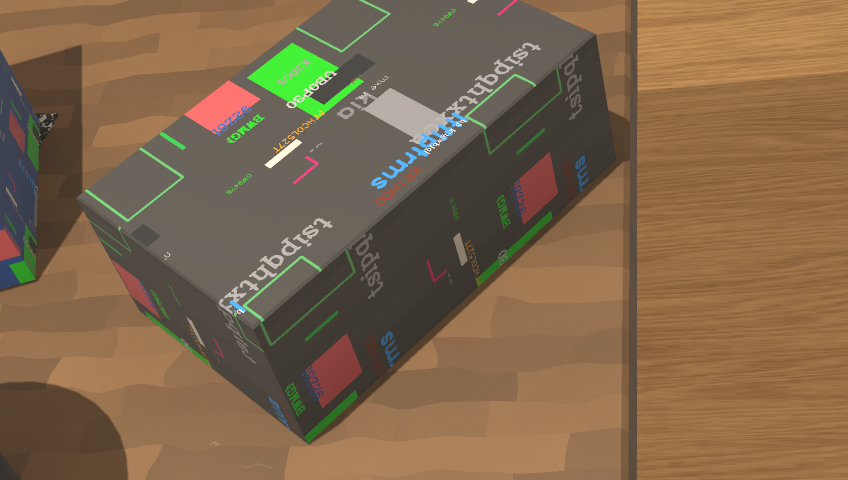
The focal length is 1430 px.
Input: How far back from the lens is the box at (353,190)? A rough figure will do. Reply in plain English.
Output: Close to 44 cm.
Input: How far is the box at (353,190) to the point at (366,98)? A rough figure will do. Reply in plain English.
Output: Approximately 4 cm.
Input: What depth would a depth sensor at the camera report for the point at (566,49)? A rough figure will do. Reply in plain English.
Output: It's about 47 cm away.
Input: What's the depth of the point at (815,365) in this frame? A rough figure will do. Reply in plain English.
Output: About 131 cm.
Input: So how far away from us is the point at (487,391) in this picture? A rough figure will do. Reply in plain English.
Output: It's about 46 cm away.
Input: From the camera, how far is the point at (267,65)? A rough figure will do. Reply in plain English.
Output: Depth: 50 cm.
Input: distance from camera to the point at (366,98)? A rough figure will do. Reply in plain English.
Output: Estimated at 47 cm.
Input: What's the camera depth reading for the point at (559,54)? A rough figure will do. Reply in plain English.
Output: The depth is 47 cm.
